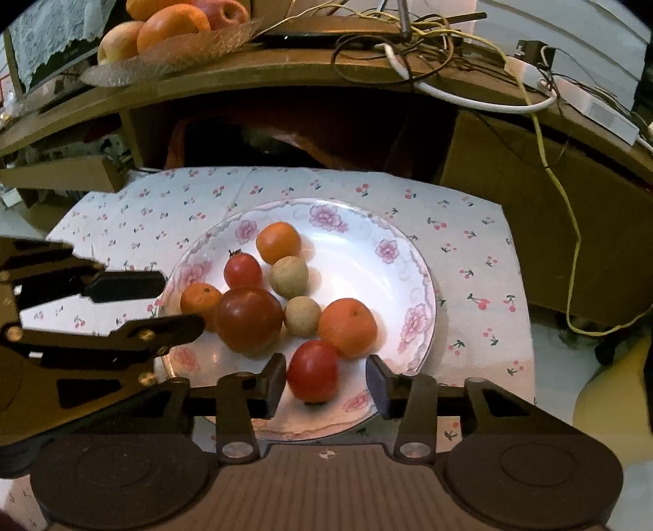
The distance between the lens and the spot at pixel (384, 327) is 19 cm.
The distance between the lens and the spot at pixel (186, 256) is 20 cm.
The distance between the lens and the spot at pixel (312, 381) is 13 cm.
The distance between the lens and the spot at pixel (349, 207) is 23 cm.
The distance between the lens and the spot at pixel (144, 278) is 15 cm.
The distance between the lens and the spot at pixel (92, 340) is 9 cm.
